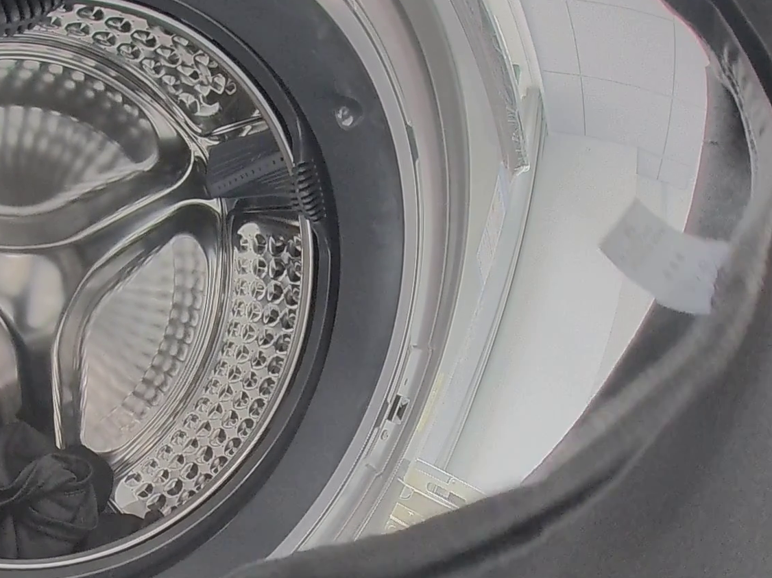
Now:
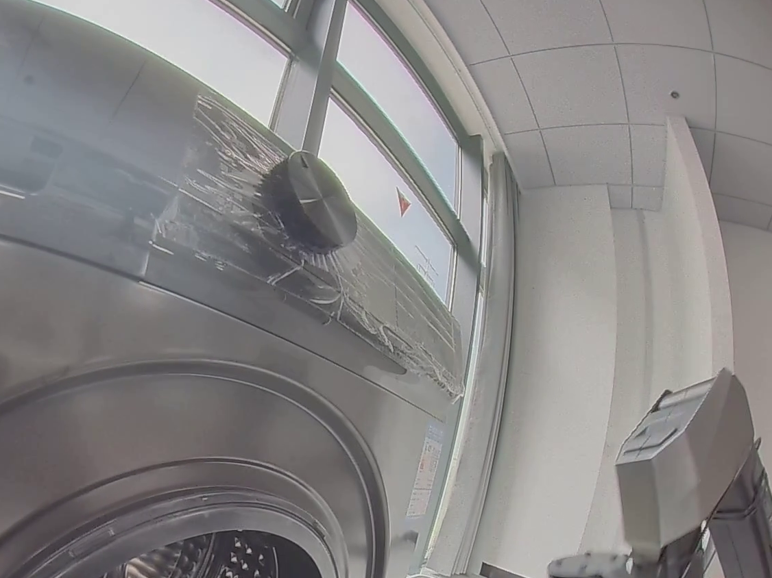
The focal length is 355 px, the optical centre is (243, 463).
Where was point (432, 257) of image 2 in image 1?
hidden
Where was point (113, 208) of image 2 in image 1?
out of view
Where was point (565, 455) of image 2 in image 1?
[552, 389]
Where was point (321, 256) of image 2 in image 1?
out of view
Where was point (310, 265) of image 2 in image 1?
out of view
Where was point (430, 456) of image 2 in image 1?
[497, 209]
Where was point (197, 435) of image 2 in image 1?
out of view
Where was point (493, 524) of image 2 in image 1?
[470, 447]
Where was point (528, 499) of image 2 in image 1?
[508, 427]
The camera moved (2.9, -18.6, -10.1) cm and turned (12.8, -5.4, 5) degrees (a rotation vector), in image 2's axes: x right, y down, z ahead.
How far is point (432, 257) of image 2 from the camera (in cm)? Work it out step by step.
Same point in image 1: hidden, so can't triangulate
Depth: about 155.8 cm
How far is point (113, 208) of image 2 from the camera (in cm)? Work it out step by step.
Same point in image 1: out of view, so can't triangulate
Depth: about 11.1 cm
